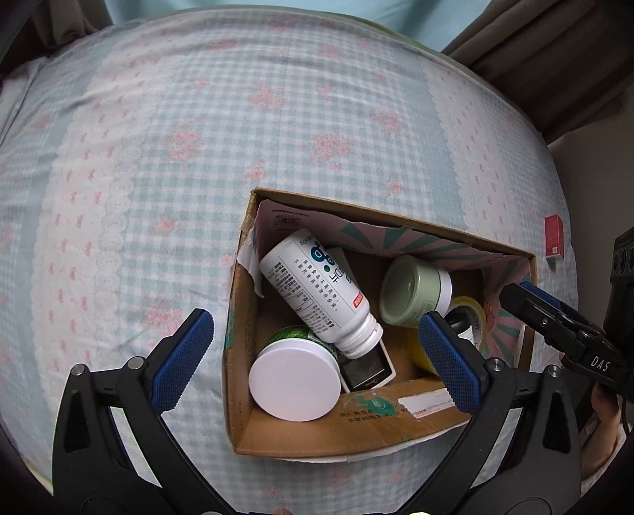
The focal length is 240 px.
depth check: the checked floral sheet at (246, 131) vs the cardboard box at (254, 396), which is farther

the checked floral sheet

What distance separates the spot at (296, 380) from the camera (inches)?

6.1 inches

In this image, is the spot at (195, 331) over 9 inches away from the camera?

no

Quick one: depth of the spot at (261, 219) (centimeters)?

15.8 centimeters

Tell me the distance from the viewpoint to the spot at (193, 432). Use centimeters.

17.3 centimeters

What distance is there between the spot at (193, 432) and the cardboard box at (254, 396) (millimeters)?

116 millimeters

